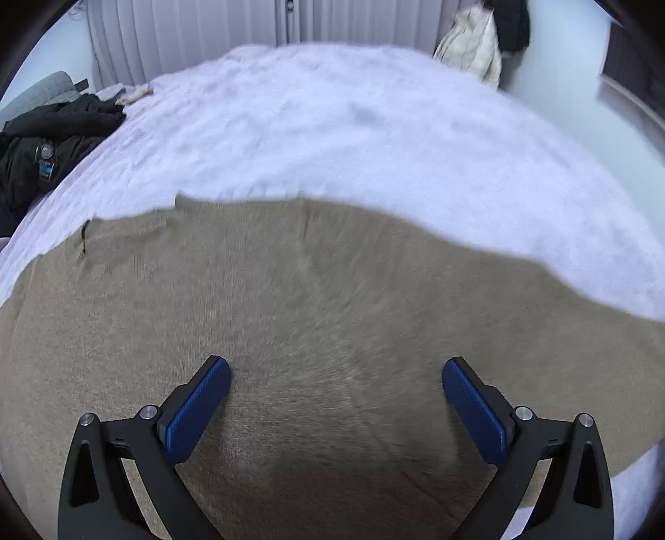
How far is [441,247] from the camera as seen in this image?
0.448ft

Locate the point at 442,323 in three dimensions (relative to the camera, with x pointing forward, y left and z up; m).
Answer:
(0.113, -0.051, -0.019)

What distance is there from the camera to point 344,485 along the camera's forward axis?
0.080 metres

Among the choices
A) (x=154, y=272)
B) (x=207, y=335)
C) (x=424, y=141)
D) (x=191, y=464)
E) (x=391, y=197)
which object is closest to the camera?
(x=191, y=464)

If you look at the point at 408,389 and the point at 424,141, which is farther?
the point at 424,141

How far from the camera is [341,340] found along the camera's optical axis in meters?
0.110

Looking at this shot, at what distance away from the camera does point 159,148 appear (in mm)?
236

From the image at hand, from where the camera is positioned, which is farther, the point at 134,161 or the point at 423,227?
the point at 134,161

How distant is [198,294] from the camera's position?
0.413 ft

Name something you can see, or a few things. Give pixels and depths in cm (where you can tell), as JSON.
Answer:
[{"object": "black jacket", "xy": [50, 137]}, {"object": "beige knit sweater", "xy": [290, 299], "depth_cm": 11.9}, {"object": "white fleecy bed cover", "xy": [332, 124], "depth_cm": 22.7}]

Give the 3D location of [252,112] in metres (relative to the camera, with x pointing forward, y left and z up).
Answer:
(0.271, 0.108, 0.226)

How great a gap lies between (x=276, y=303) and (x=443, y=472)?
0.109 meters

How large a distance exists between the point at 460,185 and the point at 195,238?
0.664ft

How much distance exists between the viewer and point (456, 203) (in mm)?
168

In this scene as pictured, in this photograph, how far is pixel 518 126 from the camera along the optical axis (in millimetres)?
280

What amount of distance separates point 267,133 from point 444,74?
59.3 cm

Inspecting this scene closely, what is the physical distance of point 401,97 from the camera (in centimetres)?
28.0

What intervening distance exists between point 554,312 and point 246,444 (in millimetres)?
181
